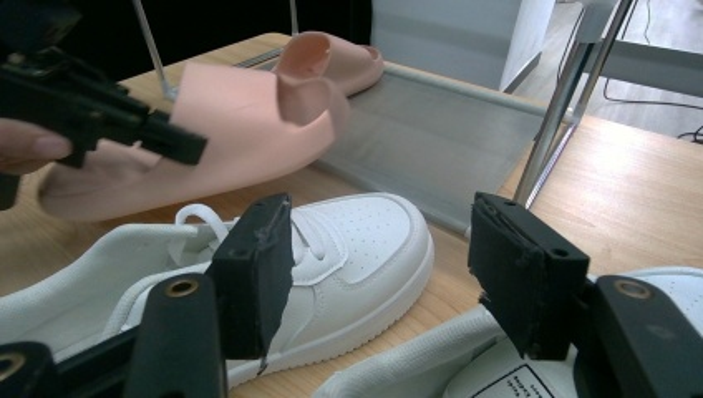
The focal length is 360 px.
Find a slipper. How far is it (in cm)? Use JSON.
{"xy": [319, 53], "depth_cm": 48.4}
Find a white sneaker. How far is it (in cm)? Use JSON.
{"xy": [362, 239], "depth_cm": 22.1}
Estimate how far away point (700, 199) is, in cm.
33.7
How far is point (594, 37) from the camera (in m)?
0.18
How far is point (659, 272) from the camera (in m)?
0.21
